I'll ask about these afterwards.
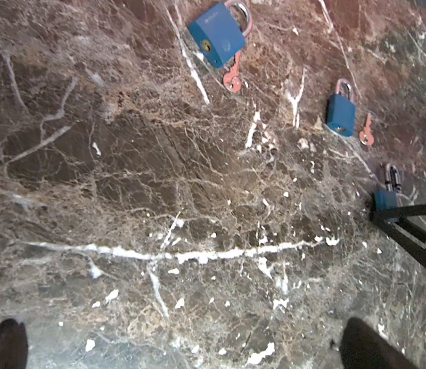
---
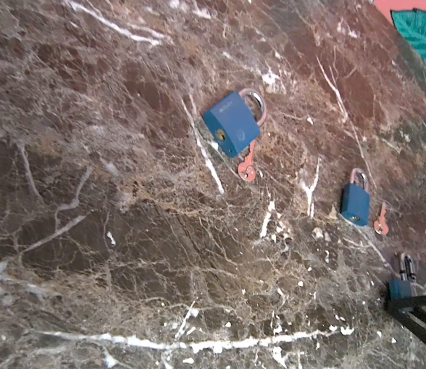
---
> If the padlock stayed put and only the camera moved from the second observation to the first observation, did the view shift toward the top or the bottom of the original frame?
the bottom
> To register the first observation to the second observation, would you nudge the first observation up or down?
down
